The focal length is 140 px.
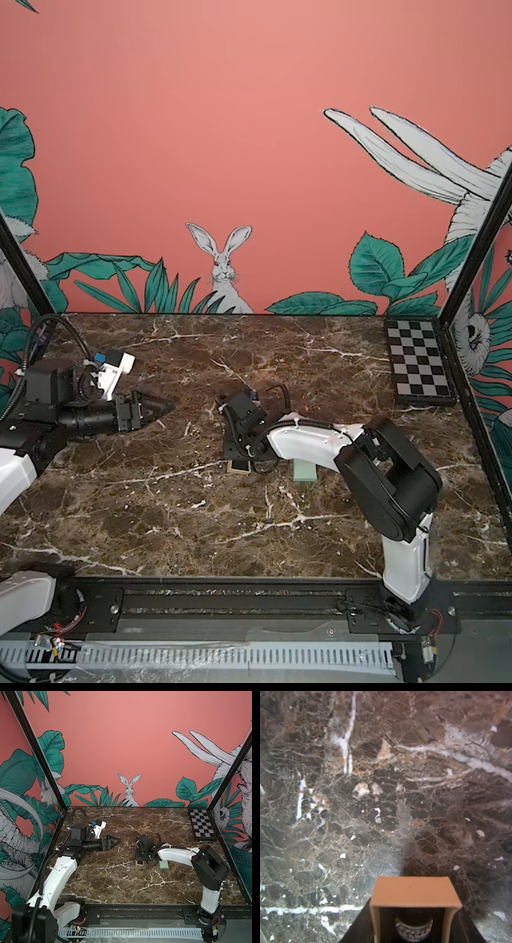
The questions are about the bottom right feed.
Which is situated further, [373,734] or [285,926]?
[285,926]

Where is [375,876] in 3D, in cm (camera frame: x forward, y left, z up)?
(12.6, 0.8, -4.9)

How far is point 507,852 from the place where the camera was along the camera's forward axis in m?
0.081

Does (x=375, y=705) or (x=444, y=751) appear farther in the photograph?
(x=375, y=705)

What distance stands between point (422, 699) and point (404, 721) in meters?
0.019

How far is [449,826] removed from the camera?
0.097m

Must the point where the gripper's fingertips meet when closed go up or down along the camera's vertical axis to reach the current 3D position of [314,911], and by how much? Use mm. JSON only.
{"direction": "down", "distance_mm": 39}

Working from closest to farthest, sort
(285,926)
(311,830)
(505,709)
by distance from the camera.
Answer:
(505,709) → (311,830) → (285,926)

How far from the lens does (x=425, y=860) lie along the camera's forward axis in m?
0.106

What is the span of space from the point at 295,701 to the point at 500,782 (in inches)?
7.71

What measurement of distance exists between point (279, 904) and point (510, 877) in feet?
0.762

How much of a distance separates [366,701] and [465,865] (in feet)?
0.474

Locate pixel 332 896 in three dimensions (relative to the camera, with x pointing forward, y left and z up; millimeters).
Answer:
(148, 50, -72)

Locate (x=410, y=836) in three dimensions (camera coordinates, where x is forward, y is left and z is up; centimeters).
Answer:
(11.1, -2.1, -1.5)

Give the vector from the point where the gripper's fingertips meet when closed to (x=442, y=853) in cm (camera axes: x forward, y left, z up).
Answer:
(0.8, -2.5, 2.7)

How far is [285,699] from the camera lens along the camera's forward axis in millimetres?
163

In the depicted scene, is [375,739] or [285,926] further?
[285,926]

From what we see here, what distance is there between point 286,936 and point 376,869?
145mm

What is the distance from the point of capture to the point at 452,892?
7.6 centimetres

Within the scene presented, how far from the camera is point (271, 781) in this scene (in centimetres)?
17.8

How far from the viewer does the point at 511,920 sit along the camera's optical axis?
3.18 inches

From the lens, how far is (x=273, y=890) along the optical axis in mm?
186

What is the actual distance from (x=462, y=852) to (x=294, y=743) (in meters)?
0.183

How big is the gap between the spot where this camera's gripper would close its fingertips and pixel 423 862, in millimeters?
27

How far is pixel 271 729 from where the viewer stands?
6.85 inches

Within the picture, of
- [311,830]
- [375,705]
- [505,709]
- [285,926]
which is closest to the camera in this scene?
[505,709]

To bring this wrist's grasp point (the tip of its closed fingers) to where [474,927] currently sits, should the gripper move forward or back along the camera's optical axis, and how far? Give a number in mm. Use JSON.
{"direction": "back", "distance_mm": 35}
